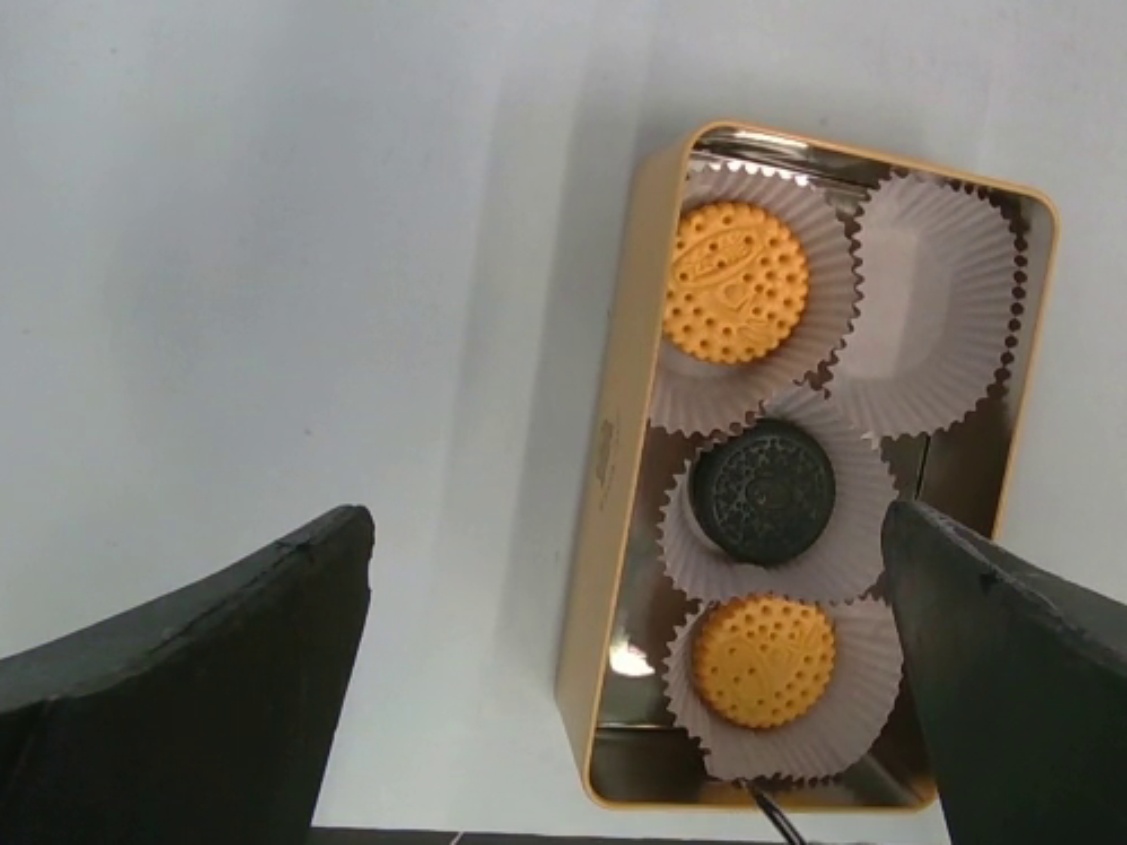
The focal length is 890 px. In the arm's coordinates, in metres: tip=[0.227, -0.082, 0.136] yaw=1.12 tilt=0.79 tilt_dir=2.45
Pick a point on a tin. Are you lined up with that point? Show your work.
Tin: pixel (601, 550)
Where the gripper would land if it went straight down: (532, 428)
Error right in the image ≈ 0.017 m
Error up in the image ≈ -0.032 m
Image right, in the arm's axes = (cos(yaw), sin(yaw)) = (cos(1.12), sin(1.12)) = (0.436, 0.900)
Image up, in the arm's axes = (-sin(yaw), cos(yaw)) = (-0.900, 0.436)
Move = error right × image right + error up × image up = 0.017 × (0.436, 0.900) + (-0.032) × (-0.900, 0.436) = (0.036, 0.001) m
New position = tip + move = (0.227, -0.082) + (0.036, 0.001) = (0.263, -0.081) m
Distance to move = √(0.036² + 0.001²) = 0.036 m
Lined up (within 0.02 m)? 0.036 ≥ 0.02, so no
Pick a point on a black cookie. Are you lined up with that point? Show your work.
Black cookie: pixel (762, 491)
Where the gripper would land if it went straight down: (532, 428)
Error right in the image ≈ 0.070 m
Error up in the image ≈ -0.020 m
Image right, in the arm's axes = (cos(yaw), sin(yaw)) = (cos(1.12), sin(1.12)) = (0.436, 0.900)
Image up, in the arm's axes = (-sin(yaw), cos(yaw)) = (-0.900, 0.436)
Move = error right × image right + error up × image up = 0.070 × (0.436, 0.900) + (-0.020) × (-0.900, 0.436) = (0.049, 0.054) m
New position = tip + move = (0.227, -0.082) + (0.049, 0.054) = (0.276, -0.028) m
Distance to move = √(0.049² + 0.054²) = 0.073 m
Lined up (within 0.02 m)? 0.073 ≥ 0.02, so no
